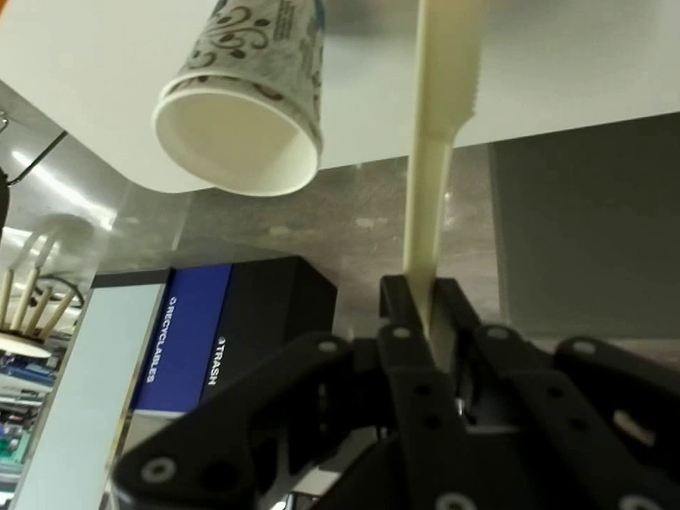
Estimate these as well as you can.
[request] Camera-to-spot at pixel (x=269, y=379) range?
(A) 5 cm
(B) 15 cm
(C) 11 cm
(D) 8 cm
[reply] C
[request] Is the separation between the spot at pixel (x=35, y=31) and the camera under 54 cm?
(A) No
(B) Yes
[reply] B
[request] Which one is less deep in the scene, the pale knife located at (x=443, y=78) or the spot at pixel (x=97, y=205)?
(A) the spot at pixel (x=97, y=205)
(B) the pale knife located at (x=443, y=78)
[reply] B
